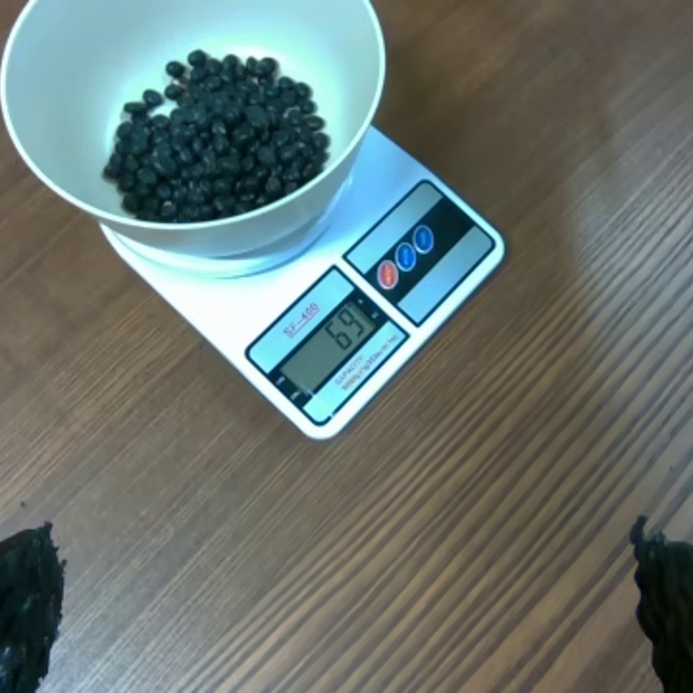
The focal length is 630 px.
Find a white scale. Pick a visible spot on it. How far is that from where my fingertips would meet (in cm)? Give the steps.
Where the fingertips would meet: at (358, 569), depth ~ 9.5 cm
White scale: at (316, 308), depth ~ 32.4 cm
Ahead = object depth - fingertip depth = 32.4 - 9.5 = 22.9 cm
Right of the fingertips ~ -2.4 cm
Down from the fingertips ~ -5.4 cm
Distance = sqrt(ahead**2 + right**2 + down**2) = sqrt(22.9**2 + (-2.4)**2 + (-5.4)**2) = 23.7 cm
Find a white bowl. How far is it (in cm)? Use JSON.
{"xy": [89, 51], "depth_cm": 31.0}
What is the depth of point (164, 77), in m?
0.340
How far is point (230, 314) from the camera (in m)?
0.322
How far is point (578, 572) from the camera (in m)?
0.311
